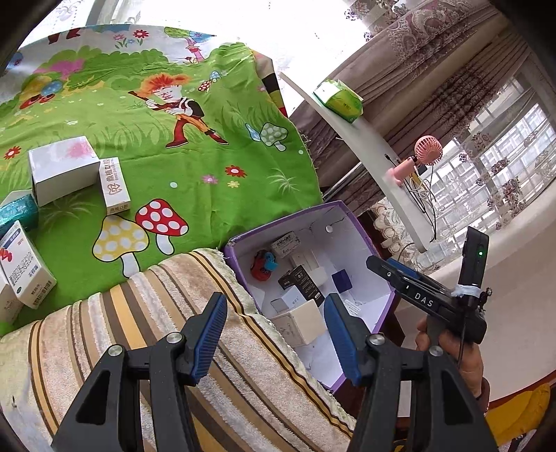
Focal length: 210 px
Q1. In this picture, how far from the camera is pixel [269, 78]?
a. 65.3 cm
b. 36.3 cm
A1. b

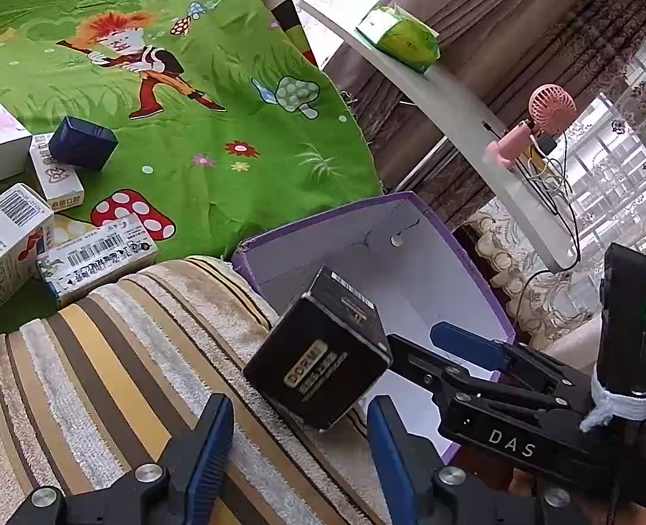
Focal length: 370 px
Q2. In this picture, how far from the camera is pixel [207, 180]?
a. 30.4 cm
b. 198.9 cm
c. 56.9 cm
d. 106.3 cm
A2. a

